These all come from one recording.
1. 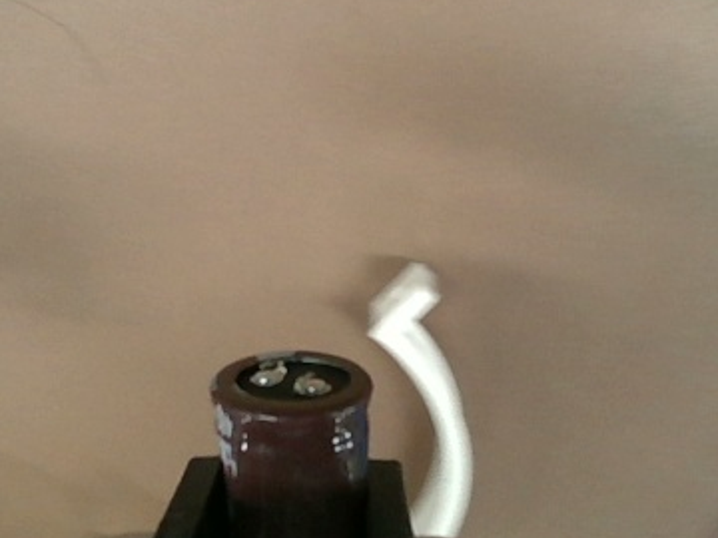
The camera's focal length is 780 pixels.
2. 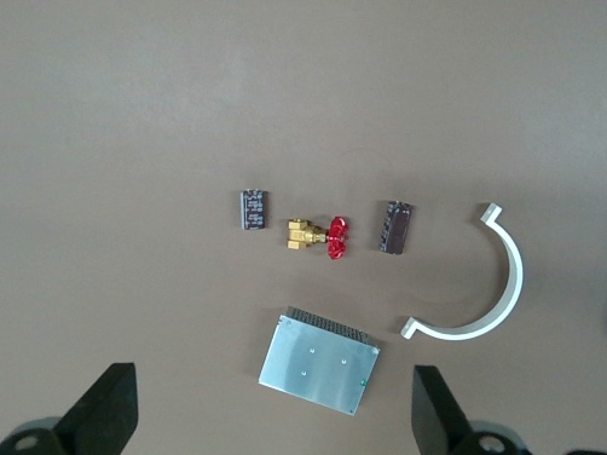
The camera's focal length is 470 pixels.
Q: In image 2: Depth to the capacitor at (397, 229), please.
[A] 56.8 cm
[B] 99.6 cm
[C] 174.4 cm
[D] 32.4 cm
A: [A] 56.8 cm
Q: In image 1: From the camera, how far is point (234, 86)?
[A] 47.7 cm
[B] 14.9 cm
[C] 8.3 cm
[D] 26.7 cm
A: [D] 26.7 cm
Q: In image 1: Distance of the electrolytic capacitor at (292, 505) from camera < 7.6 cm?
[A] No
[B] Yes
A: [A] No
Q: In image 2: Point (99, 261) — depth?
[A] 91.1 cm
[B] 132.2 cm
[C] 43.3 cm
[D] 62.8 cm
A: [D] 62.8 cm
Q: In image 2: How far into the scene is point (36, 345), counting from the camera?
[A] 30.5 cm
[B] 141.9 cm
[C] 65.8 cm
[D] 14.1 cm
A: [C] 65.8 cm
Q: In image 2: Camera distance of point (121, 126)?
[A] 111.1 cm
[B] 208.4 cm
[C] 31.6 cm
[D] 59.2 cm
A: [D] 59.2 cm
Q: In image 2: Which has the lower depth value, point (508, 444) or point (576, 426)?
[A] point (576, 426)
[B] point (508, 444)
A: [B] point (508, 444)
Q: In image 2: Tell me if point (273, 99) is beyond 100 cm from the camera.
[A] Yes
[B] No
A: [B] No
